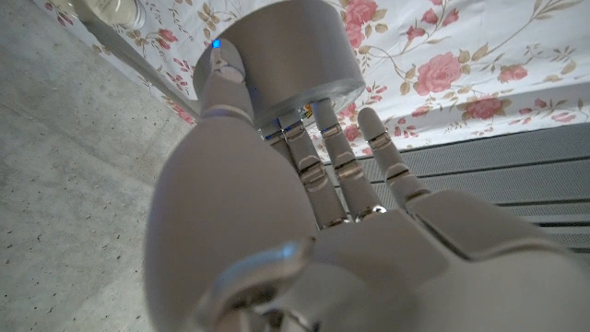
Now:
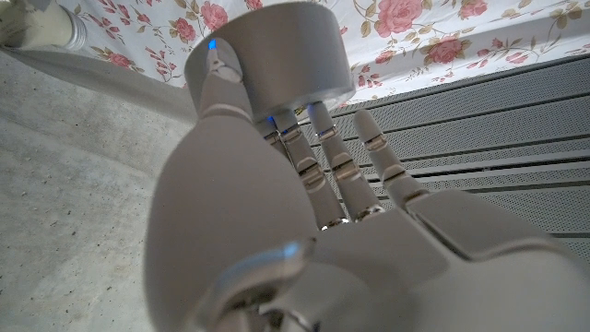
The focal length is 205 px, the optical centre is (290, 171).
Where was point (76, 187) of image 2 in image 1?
[127, 214]
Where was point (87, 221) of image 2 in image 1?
[130, 247]
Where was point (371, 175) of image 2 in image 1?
hidden
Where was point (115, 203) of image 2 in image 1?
hidden
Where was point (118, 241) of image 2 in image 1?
hidden
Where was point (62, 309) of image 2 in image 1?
out of view
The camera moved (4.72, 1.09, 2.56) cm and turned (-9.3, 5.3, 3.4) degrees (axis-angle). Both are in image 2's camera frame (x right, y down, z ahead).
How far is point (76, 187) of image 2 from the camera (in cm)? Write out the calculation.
Same point in image 1: (127, 214)
Lens distortion: small
With the camera's turn undone = (127, 214) rotated by (9.3, -5.3, -3.4) degrees = (100, 193)
Parallax in x = 100 - 76 = 24 px
Pixels from centre = 100 - 290 = -190 px
Depth = (focal length * move right - pixels from centre * move ahead) / parallax = (205 * 4.72 - (-190) * 2.56) / 24 = (967.6 - (-486.4)) / 24 = 1454 / 24 = 60.6 cm
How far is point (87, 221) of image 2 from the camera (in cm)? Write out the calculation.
Same point in image 1: (130, 247)
Lens distortion: small, but non-square pixels can throw off triangulation
Depth ~ 62.4 cm
